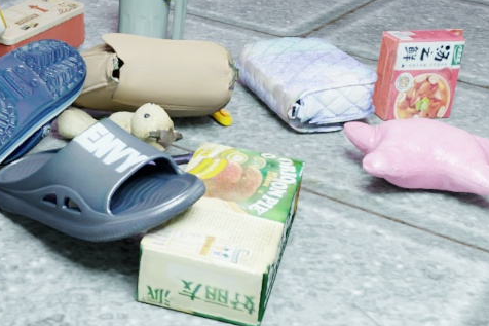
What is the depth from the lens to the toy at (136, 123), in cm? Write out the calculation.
Edges: (55, 121), (181, 135)
True size across the view: about 14.8 cm
Size in pixels = sqrt((181 - 55)^2 + (135 - 121)^2) = 127 px
Focal length: about 940 px
Depth = focal length * true size / size in pixels = 940 * 14.8 / 127 = 109.5 cm
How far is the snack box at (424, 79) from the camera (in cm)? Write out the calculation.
Edges: (376, 68), (460, 68)
True size across the view: about 11.3 cm
Size in pixels = 460 - 376 = 84 px
Depth = focal length * true size / size in pixels = 940 * 11.3 / 84 = 126.5 cm
